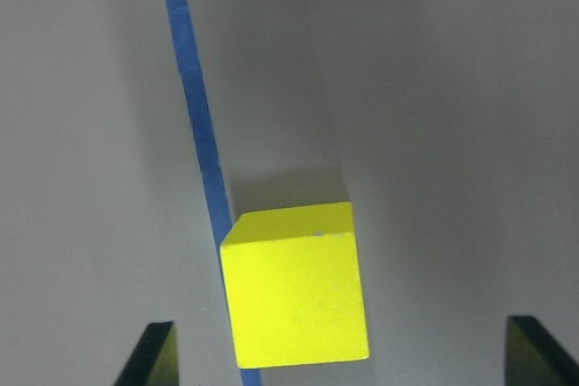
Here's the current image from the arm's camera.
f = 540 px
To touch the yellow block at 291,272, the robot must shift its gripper one centimetre to the left, zero centimetres up and four centimetres forward.
